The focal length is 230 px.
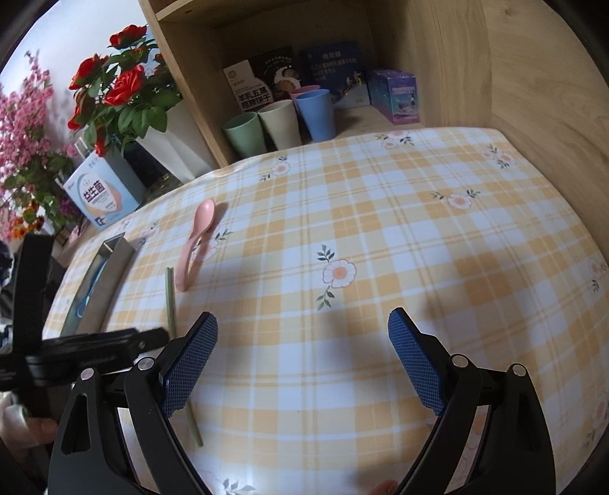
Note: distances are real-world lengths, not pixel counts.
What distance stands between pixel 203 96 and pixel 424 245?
16.30 inches

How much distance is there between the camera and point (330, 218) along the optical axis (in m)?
0.259

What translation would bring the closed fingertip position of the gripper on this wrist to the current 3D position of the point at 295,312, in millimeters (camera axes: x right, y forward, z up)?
(-5, 67, -14)

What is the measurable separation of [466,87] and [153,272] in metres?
0.605

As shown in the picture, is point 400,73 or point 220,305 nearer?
point 220,305

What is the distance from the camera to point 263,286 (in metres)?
0.224

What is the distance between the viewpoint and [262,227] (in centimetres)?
28.2

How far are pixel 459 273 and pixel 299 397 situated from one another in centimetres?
16.6

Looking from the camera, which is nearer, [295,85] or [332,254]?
[332,254]

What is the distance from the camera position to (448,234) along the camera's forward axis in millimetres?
198

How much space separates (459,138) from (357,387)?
0.398 metres

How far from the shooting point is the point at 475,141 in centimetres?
28.2

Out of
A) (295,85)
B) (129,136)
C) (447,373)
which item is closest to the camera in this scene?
(447,373)

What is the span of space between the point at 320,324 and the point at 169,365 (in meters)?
0.132

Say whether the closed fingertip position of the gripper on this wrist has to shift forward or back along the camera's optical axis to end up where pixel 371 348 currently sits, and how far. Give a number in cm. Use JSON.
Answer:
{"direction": "forward", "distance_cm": 2.9}

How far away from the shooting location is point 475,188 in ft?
0.736

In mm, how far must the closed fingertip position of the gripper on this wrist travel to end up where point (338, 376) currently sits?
63

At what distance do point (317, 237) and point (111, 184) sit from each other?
0.640 metres

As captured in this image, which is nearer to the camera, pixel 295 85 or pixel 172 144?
pixel 172 144

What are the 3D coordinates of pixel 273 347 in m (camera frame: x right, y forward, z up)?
(-0.022, 0.181, -0.077)

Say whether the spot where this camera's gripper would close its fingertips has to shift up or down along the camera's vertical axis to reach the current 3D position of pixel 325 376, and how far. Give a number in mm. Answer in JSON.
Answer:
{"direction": "down", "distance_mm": 53}

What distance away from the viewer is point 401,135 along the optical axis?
0.342 meters

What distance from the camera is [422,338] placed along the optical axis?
0.271 ft

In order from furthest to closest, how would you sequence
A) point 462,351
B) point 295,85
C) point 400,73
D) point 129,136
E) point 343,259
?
point 295,85 → point 400,73 → point 129,136 → point 343,259 → point 462,351

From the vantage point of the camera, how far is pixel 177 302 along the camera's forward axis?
243mm

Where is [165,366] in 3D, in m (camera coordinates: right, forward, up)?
(-0.049, 0.068, -0.042)

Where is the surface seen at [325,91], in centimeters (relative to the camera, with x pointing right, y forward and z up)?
(5.0, 38.9, 32.1)
